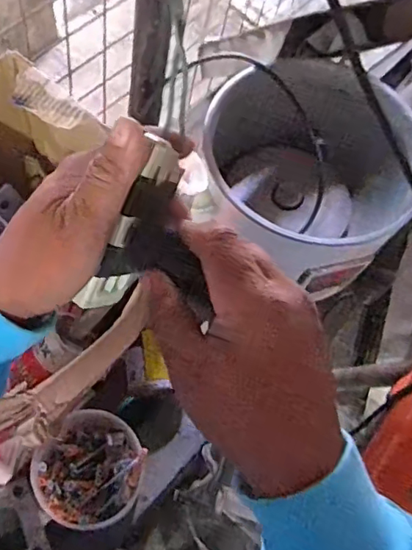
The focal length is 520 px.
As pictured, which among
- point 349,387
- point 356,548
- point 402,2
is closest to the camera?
point 356,548

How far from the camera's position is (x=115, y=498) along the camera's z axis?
52.7 cm

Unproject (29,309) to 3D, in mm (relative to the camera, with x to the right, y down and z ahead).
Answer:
(-96, 19, 269)

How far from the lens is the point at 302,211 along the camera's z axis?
2.195 feet

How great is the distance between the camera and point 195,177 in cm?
44.5

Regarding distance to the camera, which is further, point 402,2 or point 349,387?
point 349,387

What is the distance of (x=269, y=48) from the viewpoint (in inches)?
25.26

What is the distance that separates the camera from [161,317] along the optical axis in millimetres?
267

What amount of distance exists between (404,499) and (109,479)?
34.3 cm

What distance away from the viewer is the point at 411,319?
975 millimetres

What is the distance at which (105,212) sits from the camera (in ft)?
0.826

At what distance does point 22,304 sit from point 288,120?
491mm

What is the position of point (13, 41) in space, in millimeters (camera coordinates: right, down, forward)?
(-196, -236, 505)

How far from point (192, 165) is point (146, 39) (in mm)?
268

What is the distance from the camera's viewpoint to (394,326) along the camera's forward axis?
100.7 centimetres

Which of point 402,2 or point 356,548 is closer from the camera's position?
point 356,548

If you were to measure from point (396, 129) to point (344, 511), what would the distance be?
475mm

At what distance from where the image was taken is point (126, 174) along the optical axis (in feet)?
0.824

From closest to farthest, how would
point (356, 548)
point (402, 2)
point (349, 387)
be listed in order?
point (356, 548), point (402, 2), point (349, 387)

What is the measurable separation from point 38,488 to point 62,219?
1.222 feet

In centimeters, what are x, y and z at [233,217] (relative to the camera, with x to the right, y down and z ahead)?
(2.8, -6.7, 61.7)
